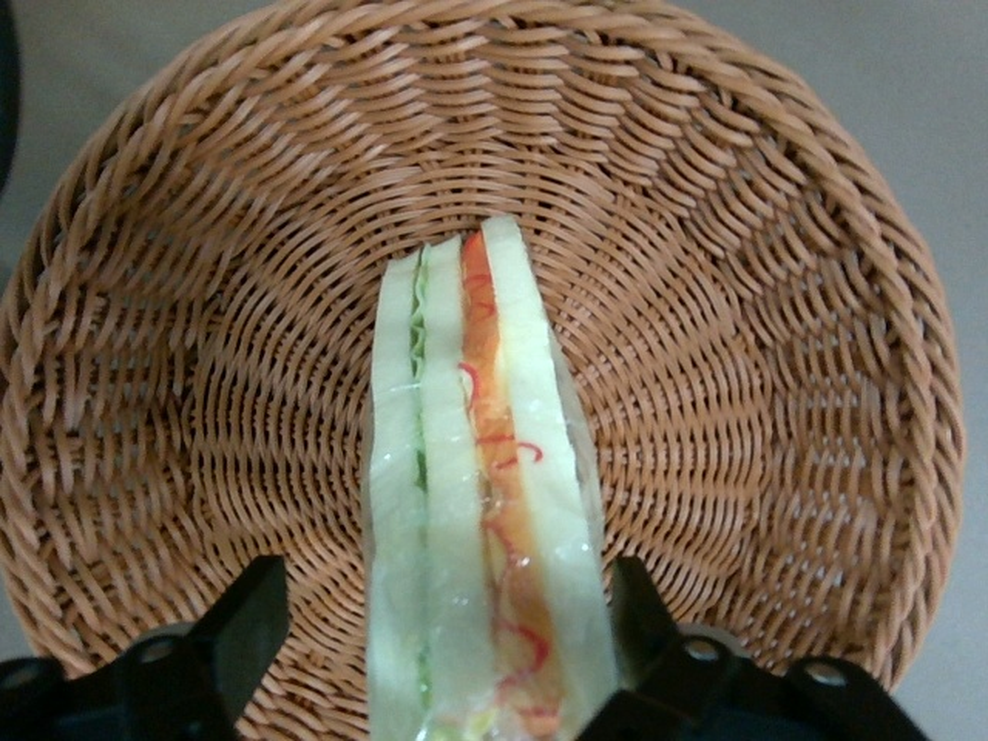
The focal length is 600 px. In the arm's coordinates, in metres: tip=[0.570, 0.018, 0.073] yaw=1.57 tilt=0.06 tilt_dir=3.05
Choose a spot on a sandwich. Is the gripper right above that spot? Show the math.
Sandwich: pixel (480, 511)
Where the gripper would land: (453, 570)
Offset right in the picture ≈ 0.009 m
Offset up in the picture ≈ 0.027 m
Picture right, in the arm's axes = (cos(yaw), sin(yaw)) = (cos(1.57), sin(1.57)) = (0.001, 1.000)
Picture up, in the arm's axes = (-sin(yaw), cos(yaw)) = (-1.000, 0.001)
Move = offset right * picture right + offset up * picture up = 0.009 * (0.001, 1.000) + 0.027 * (-1.000, 0.001) = (-0.027, 0.009) m
New position = tip + move = (0.570, 0.018) + (-0.027, 0.009) = (0.543, 0.027) m
Distance to move = sqrt((-0.027)^2 + 0.009^2) = 0.028 m
Lined up (within 0.02 m)? 0.028 >= 0.02, so no
